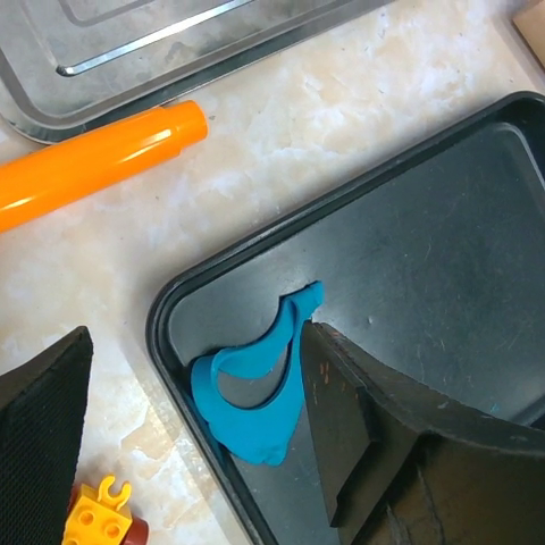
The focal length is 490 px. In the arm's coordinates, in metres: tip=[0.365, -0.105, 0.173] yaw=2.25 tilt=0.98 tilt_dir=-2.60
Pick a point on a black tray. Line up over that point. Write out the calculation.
Black tray: pixel (461, 250)
Going straight down, the gripper lands at: (154, 328)
Error right in the picture ≈ 0.226 m
Error up in the picture ≈ 0.057 m
Picture right, in the arm's axes = (cos(yaw), sin(yaw)) = (cos(2.25), sin(2.25)) = (-0.628, 0.778)
Picture up, in the arm's axes = (-sin(yaw), cos(yaw)) = (-0.778, -0.628)
Move = error right × picture right + error up × picture up = 0.226 × (-0.628, 0.778) + 0.057 × (-0.778, -0.628) = (-0.186, 0.140) m
Target = tip + move = (0.365, -0.105) + (-0.186, 0.140) = (0.179, 0.035) m
Distance to move = √((-0.186)² + 0.140²) = 0.233 m
Lined up to begin with (within 0.02 m)? 0.233 ≥ 0.02, so no
